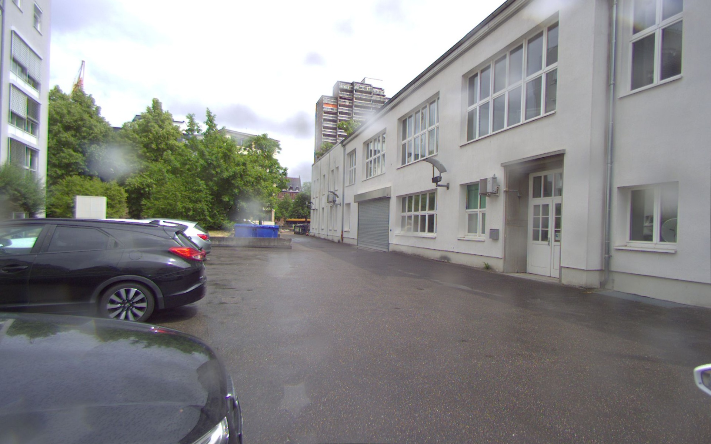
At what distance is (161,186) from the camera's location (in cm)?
2519

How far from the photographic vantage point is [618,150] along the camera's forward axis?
8989 mm

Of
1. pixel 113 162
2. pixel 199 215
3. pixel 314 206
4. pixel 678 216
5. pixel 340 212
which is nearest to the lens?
pixel 678 216

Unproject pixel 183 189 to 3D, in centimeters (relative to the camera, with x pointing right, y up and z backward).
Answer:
(-1226, 237, -2556)

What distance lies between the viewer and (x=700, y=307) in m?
7.06

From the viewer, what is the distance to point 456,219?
1482 cm

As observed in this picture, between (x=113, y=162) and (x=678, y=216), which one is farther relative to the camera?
(x=113, y=162)

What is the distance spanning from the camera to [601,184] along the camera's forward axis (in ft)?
30.7

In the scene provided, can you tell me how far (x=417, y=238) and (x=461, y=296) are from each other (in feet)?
13.9

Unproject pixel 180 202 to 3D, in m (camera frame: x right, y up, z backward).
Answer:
(-12.22, 1.48, -25.11)

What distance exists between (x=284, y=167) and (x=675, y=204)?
182 ft

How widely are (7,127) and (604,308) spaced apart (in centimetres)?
3080

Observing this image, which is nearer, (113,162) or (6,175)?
(6,175)

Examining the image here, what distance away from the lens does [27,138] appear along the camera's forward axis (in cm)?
2425

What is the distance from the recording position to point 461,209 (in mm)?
14864

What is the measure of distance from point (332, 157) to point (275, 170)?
79.4 feet

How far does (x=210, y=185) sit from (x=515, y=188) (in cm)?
2135

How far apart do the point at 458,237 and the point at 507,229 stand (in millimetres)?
2643

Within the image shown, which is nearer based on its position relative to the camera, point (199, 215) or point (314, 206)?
point (199, 215)

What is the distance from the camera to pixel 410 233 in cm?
1889

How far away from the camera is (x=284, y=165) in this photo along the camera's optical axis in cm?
5916

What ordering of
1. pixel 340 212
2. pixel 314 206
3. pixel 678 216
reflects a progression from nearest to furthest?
pixel 678 216
pixel 340 212
pixel 314 206

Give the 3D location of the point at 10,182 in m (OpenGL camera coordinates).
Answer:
(-11.63, 1.35, -12.20)
